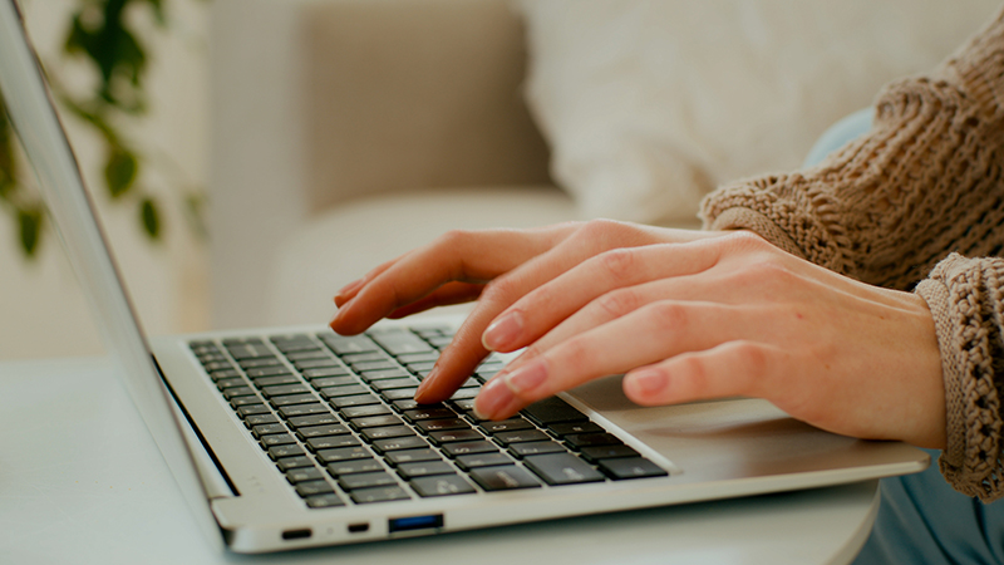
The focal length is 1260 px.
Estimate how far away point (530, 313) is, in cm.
37.9
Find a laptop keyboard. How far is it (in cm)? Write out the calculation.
Position in the image: (389, 432)
Edge pixels: (193, 353), (664, 473)
Span in the image = √((664 - 193)² + (473 - 353)²) = 486 px
Physical span ≈ 14.0 cm
Depth = focal length × physical span / span in the image = 1260 × 14.0 / 486 = 36.3 cm
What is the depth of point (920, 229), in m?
0.504
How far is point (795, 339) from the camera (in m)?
0.355
